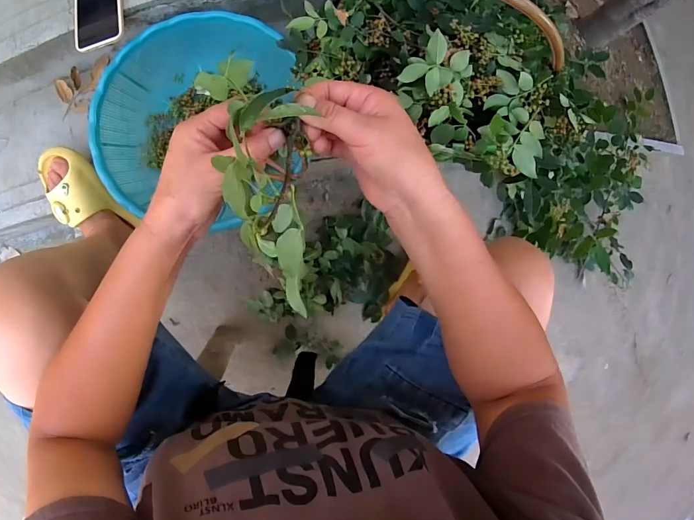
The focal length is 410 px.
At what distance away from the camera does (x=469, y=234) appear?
30.4 centimetres

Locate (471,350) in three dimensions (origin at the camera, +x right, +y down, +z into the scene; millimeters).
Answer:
(109, 74, 335)

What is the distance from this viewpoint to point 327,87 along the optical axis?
0.959ft

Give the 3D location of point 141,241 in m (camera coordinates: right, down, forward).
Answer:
(-0.149, -0.016, 0.273)

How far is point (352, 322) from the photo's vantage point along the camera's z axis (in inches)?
34.38

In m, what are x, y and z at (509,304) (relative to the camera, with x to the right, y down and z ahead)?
(0.139, 0.034, 0.326)

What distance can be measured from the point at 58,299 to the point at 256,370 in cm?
60.1

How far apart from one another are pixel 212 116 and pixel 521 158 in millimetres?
392

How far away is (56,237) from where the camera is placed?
0.772 metres

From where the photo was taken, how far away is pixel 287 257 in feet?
0.898

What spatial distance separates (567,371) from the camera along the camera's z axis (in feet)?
3.202

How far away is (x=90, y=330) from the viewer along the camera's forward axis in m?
0.259

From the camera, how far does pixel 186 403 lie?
428 mm

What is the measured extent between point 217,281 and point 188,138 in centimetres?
57.0

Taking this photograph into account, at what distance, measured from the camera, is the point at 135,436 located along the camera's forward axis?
0.360m
